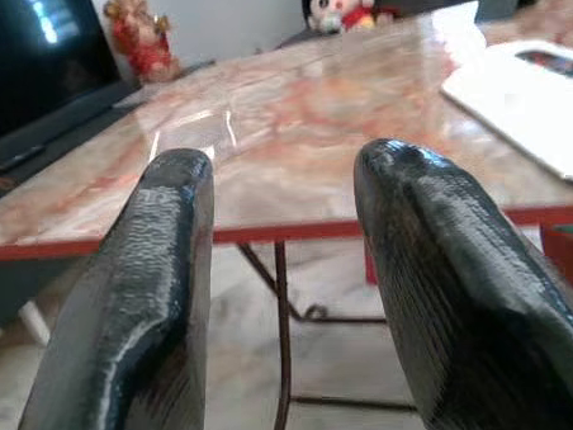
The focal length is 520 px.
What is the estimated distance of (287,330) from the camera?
1.000 metres

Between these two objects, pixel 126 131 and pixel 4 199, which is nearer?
pixel 4 199

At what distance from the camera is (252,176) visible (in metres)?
0.479

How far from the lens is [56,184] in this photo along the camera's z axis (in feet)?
2.089

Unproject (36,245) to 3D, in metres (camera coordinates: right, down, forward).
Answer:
(-0.237, 0.029, 0.466)

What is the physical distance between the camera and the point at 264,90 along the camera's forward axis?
79.9 cm

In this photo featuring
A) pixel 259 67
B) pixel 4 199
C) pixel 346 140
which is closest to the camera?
pixel 346 140

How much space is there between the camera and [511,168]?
375 millimetres

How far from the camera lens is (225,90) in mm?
877

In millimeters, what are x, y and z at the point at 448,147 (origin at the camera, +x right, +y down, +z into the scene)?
(131, -55, 432)

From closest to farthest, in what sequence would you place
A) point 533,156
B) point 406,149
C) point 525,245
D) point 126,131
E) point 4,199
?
point 525,245 → point 406,149 → point 533,156 → point 4,199 → point 126,131

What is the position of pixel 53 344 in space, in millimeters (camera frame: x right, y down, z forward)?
(-30, 16, 63)

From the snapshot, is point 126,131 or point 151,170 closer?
point 151,170

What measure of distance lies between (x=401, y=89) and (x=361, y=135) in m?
0.142

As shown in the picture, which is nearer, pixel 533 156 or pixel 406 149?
pixel 406 149

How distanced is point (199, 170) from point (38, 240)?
17.67 inches

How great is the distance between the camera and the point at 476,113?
1.571ft

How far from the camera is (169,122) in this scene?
779 mm

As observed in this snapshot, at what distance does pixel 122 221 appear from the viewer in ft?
0.221

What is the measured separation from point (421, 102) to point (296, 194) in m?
0.216

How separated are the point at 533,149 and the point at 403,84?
0.273 metres

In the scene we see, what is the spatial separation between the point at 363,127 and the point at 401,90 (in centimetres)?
11.6

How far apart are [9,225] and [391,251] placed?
1.843ft
